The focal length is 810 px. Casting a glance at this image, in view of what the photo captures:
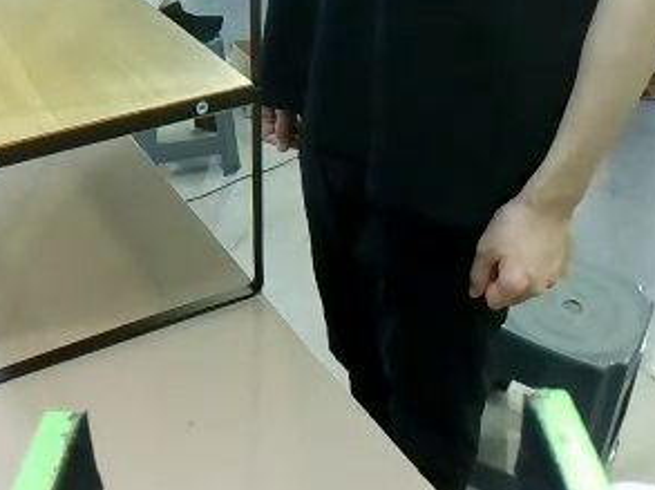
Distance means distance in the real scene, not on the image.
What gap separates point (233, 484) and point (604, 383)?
2.880 feet

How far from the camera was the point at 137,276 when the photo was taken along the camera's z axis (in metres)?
0.583

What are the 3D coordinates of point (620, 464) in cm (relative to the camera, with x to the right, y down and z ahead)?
(56.8, 42.7, 145.4)

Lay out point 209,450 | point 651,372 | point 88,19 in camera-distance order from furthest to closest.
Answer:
point 651,372 > point 88,19 > point 209,450

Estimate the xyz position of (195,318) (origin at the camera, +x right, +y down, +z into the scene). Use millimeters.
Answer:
(-90, 51, 550)

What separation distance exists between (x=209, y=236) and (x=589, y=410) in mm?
815

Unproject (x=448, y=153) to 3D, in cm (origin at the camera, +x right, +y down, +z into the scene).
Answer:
(10.1, -7.5, 66.3)

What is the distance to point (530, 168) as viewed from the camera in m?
0.657

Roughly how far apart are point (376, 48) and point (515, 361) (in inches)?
28.77

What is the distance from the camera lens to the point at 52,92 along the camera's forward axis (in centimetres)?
46.5

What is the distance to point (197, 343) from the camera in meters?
0.528

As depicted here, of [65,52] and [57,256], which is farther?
[57,256]

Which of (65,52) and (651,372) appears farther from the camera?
(651,372)

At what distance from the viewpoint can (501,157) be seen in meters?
0.654

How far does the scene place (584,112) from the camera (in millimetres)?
584

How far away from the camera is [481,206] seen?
2.242ft

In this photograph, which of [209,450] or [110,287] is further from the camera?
[110,287]

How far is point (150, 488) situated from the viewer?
0.430 metres

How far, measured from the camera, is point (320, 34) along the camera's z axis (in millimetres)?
719

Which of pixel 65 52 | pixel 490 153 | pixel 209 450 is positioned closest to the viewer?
pixel 209 450

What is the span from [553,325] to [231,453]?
875 mm

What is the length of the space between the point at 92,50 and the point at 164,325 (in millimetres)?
195

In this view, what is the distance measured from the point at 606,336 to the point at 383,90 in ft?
2.379
